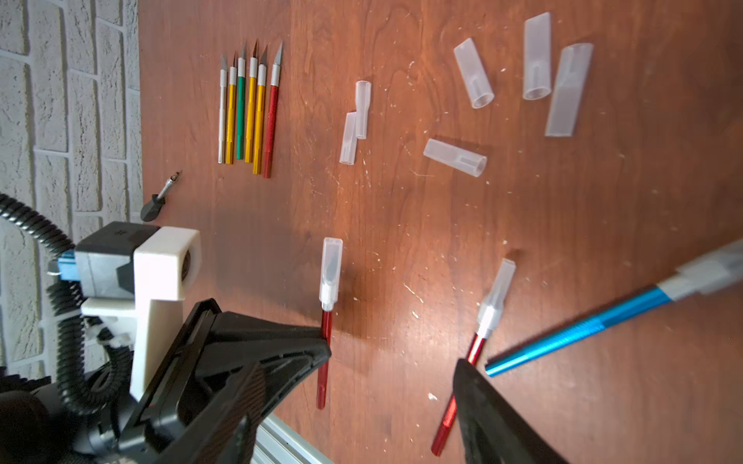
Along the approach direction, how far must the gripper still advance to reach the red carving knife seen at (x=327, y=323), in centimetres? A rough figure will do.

Estimated 7 centimetres.

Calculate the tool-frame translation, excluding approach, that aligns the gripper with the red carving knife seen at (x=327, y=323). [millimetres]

Move 23 millimetres to the left and 50 millimetres down.

